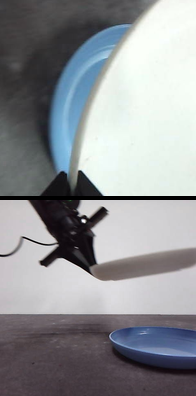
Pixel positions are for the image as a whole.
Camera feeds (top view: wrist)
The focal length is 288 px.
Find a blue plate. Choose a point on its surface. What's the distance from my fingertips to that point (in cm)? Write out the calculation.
Where the fingertips would meet: at (74, 179), depth ≈ 12.3 cm
Blue plate: at (77, 93), depth ≈ 29.0 cm
Forward = object depth - fingertip depth = 29.0 - 12.3 = 16.7 cm
Right of the fingertips ≈ 0.4 cm
Down from the fingertips ≈ -4.6 cm
Distance = √(forward² + right² + down²) = √(16.7² + 0.4² + (-4.6)²) = 17.3 cm
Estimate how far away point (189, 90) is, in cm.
15.4
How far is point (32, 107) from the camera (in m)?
0.272
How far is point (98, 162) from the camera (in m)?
0.131
